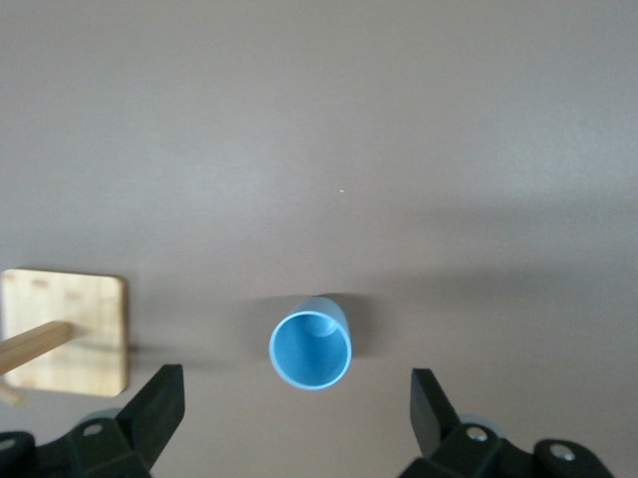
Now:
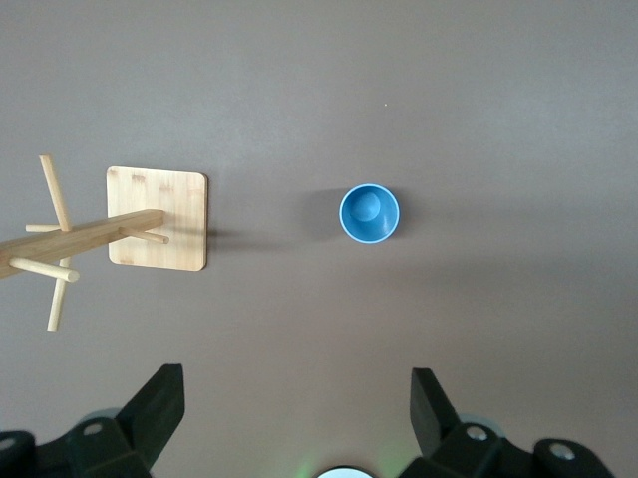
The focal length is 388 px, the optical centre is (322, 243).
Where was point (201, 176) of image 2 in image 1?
[116, 281]
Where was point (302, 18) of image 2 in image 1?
[233, 86]
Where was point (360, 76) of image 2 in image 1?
[308, 155]
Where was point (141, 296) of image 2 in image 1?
[48, 424]
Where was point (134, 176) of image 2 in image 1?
[34, 281]
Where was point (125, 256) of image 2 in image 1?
[26, 377]
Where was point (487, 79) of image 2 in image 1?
[472, 155]
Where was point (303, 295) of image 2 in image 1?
[247, 425]
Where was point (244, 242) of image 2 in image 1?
[172, 359]
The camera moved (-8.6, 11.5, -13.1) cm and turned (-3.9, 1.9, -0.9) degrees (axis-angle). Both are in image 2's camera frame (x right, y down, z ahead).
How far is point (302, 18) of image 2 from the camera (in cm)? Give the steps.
In image 1: (233, 86)
Lens distortion: small
Corrected for the turn = (233, 86) rotated by (3.9, -1.9, 0.9) degrees = (219, 51)
Parallax in x = 219 - 302 = -83 px
Pixels from centre = 219 - 322 = -103 px
Depth = (focal length * move right - pixels from centre * move ahead) / parallax = (388 * (-8.6) - (-103) * (-13.1)) / (-83) = (-3336.8 - 1349.3) / (-83) = -4686.1 / (-83) = 56.5 cm
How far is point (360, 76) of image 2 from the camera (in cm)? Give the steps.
In image 1: (308, 155)
Lens distortion: small
Corrected for the turn = (308, 155) rotated by (3.9, -1.9, 0.9) degrees = (296, 126)
Parallax in x = 296 - 360 = -64 px
Pixels from centre = 296 - 322 = -26 px
Depth = (focal length * move right - pixels from centre * move ahead) / parallax = (388 * (-8.6) - (-26) * (-13.1)) / (-64) = (-3336.8 - 340.6) / (-64) = -3677.4 / (-64) = 57.5 cm
